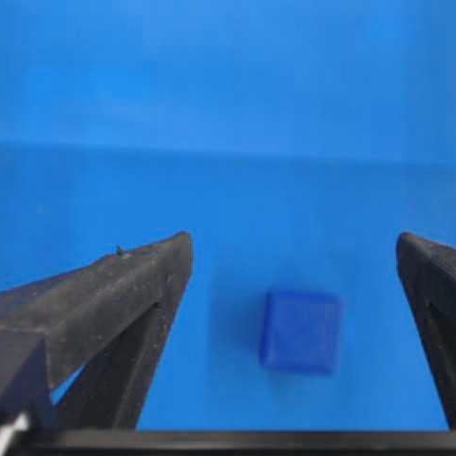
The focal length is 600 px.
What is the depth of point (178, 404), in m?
0.34
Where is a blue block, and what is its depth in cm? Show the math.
Location: (300, 330)
Edge pixels: (294, 373), (301, 289)
Size in pixels = sqrt((301 - 294)^2 + (373 - 289)^2) = 84 px
True size: about 4.3 cm
Distance = focal length * true size / size in pixels = 600 * 4.3 / 84 = 30.7 cm
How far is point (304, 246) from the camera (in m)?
0.35
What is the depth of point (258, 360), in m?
0.34
